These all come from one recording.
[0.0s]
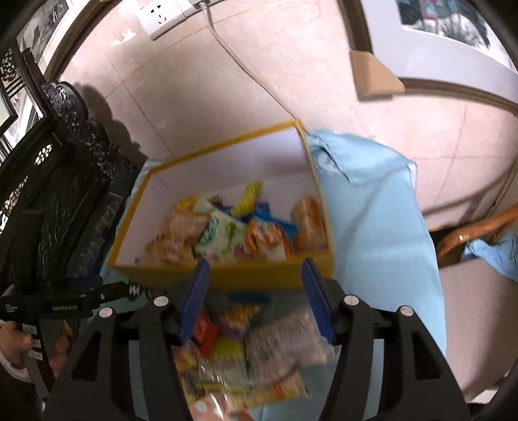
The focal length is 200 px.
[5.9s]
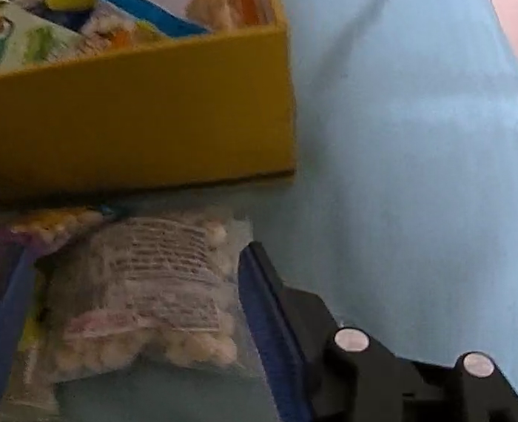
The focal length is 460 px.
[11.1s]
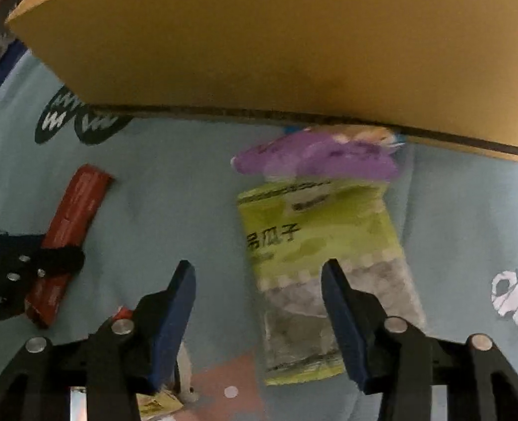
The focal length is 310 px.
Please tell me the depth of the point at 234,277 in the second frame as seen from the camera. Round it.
21 centimeters
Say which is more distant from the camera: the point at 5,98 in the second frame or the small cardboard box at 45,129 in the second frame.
the small cardboard box at 45,129 in the second frame
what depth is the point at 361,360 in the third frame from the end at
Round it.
4 centimeters
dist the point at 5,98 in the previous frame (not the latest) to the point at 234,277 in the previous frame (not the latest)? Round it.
13 centimeters
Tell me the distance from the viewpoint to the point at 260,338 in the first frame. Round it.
20 centimeters
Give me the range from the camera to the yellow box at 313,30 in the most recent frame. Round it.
10 centimeters
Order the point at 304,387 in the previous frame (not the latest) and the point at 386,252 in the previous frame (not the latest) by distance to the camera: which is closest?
the point at 304,387 in the previous frame (not the latest)
